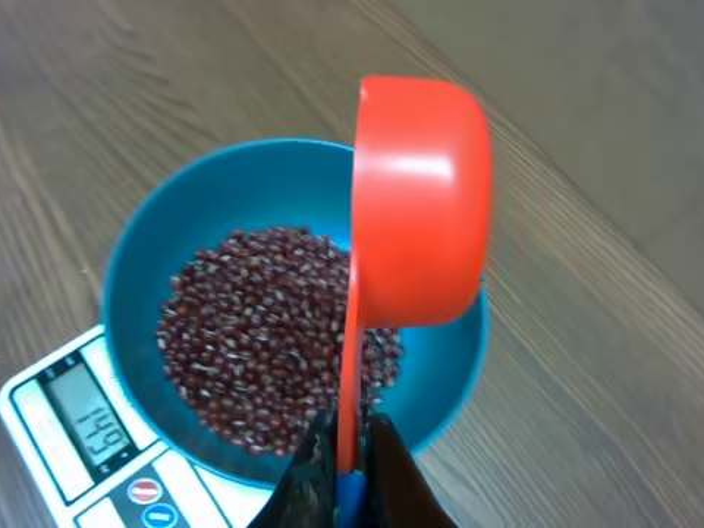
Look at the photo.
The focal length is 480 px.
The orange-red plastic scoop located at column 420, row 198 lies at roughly 0.10 meters from the camera.
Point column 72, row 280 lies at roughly 0.30 meters from the camera.
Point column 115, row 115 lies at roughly 0.36 meters from the camera.
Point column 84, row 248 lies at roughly 0.31 meters from the camera.
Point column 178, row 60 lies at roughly 0.40 meters from the camera.
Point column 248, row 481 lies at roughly 0.17 meters from the camera.
